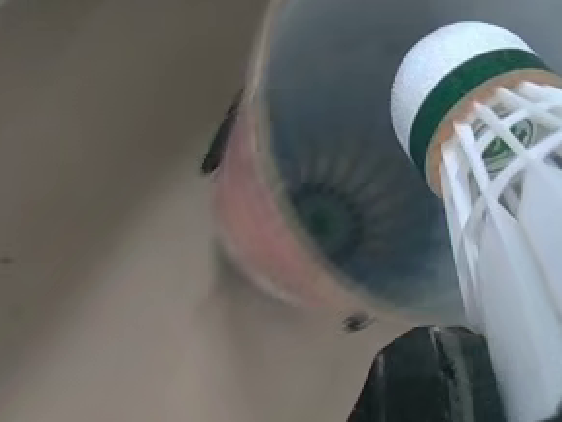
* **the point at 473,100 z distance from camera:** 4 inches.
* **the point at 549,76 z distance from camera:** 4 inches.
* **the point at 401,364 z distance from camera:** 3 inches.
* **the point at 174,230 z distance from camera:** 10 inches.
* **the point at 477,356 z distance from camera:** 3 inches.
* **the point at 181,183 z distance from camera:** 11 inches.
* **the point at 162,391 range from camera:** 9 inches.
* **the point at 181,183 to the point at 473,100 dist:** 7 inches.
